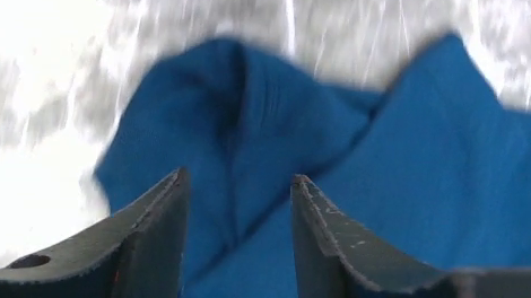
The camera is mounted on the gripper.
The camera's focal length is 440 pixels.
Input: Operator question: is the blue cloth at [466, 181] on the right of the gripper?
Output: Yes.
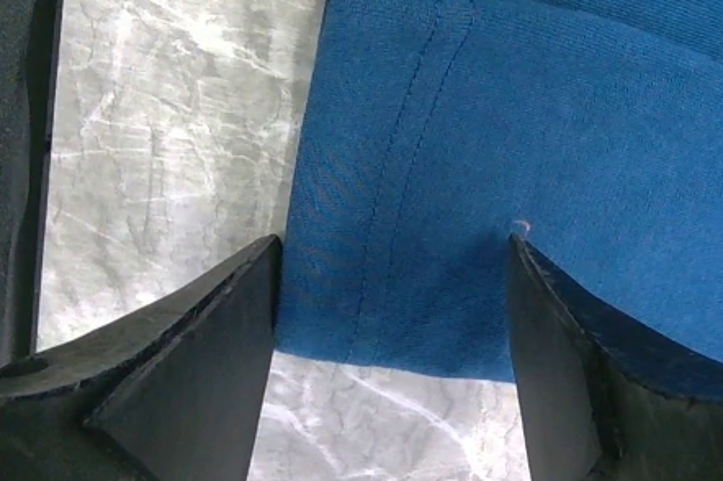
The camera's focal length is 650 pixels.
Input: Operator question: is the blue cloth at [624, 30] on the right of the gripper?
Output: Yes.
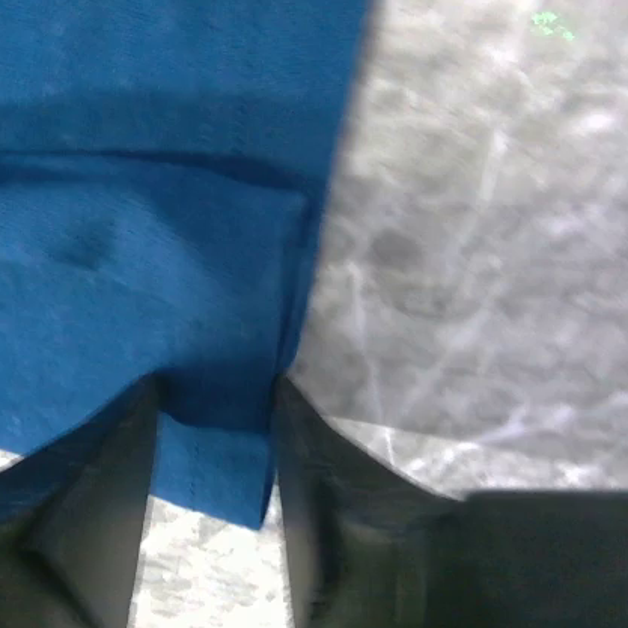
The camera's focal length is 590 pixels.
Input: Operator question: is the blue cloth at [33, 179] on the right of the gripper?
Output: No.
